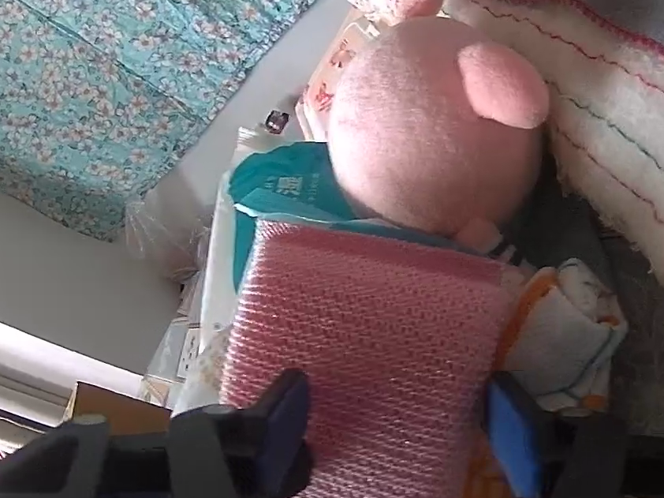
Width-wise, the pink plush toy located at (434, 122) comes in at 6 cm.
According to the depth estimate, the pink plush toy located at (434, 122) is 14 cm from the camera.
